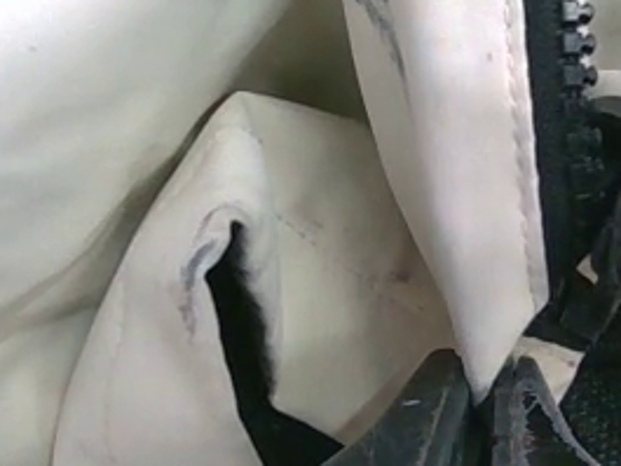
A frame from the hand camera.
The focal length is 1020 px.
1. How far from the camera would you say point column 90, row 237 is? Use mm.
~147 mm.
2. what depth is point column 209, row 172 at
Use mm.
~134 mm.
3. Depth of point column 261, row 106 from the viewer? Use mm.
~137 mm.
4. Measure the straight-line distance from point column 261, row 106 to point column 415, row 354. Use mm.
~40 mm.
5. Find the distance between point column 165, row 441 and the camera. Use mm.
~148 mm.
